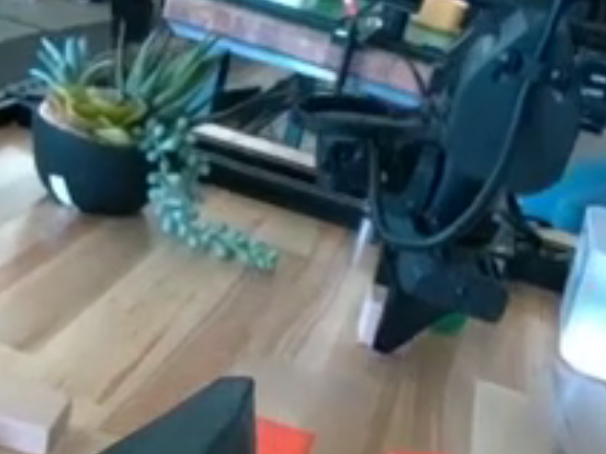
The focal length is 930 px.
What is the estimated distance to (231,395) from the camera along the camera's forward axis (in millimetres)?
98

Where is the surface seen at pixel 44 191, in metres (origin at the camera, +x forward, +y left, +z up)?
(0.677, 0.182, 0.025)

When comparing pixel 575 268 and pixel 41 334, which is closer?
pixel 41 334

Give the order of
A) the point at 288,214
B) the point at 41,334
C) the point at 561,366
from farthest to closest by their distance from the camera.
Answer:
the point at 288,214 → the point at 561,366 → the point at 41,334

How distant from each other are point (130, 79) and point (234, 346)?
0.763 feet

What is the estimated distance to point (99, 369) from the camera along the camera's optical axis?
0.47 metres

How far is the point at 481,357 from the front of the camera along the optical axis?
0.60 m

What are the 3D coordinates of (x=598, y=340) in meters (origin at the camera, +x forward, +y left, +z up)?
(0.597, -0.195, -0.075)

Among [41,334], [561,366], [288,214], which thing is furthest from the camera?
[288,214]

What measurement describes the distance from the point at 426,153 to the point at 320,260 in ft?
0.71

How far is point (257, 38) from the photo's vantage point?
1941mm

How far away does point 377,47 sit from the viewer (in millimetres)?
1892

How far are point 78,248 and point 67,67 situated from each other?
0.14 m

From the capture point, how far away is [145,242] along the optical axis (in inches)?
25.07

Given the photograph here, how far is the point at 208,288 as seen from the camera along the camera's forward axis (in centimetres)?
59.2

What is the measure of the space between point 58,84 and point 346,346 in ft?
0.89

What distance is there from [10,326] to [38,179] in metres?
0.23

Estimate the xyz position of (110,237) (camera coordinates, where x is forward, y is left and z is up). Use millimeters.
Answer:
(634, 127, -7)

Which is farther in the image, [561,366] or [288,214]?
[288,214]

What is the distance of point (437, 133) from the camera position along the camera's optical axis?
0.48m

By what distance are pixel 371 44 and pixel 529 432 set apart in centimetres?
146.2

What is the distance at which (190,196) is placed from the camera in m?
0.67
